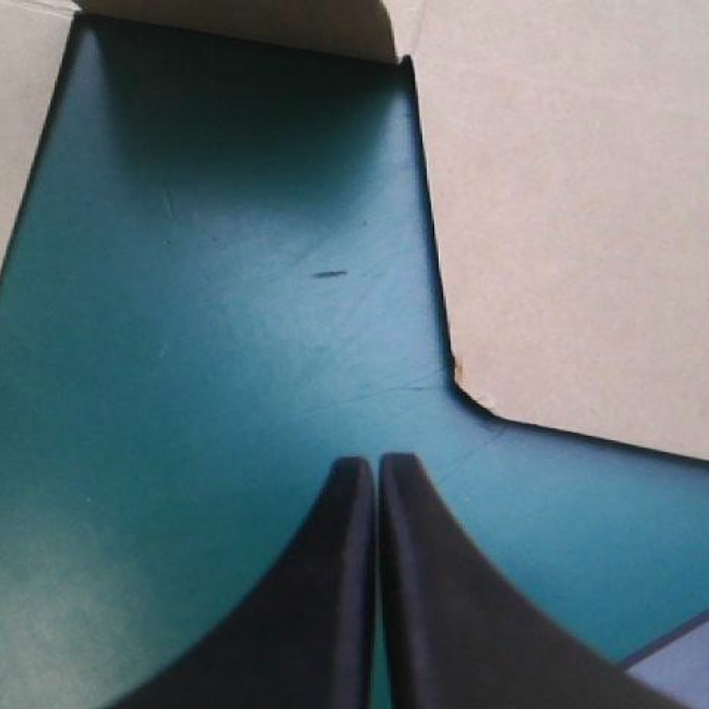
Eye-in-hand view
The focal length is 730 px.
I need the distance from the fingertips to the box at column 640, row 222.
Answer:
About 13.9 centimetres.
